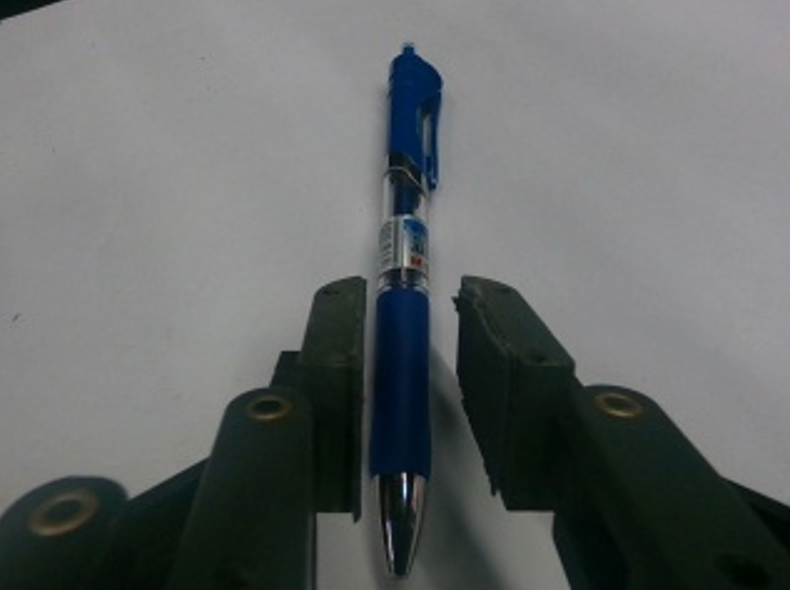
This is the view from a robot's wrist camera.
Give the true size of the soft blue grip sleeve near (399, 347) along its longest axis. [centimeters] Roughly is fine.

Approximately 3 centimeters.

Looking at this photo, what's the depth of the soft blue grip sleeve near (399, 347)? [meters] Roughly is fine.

Approximately 0.09 meters.

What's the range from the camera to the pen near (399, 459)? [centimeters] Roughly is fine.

Approximately 8 centimeters.

